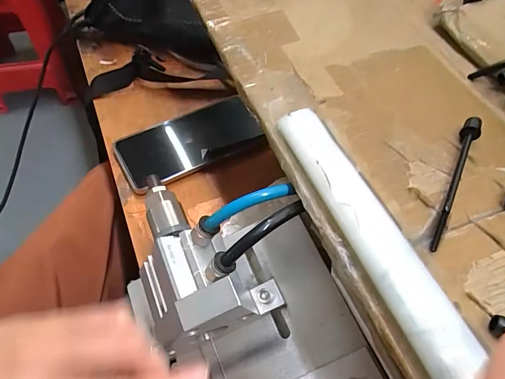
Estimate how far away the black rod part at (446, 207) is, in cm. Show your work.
Edges: (475, 116), (428, 248)
Real size ≈ 8.2 cm
Size in the image = sqrt((475 - 428)^2 + (248 - 116)^2) = 140 px
Focal length ≈ 350 px
Depth = focal length * real size / size in the image = 350 * 8.2 / 140 = 20.5 cm
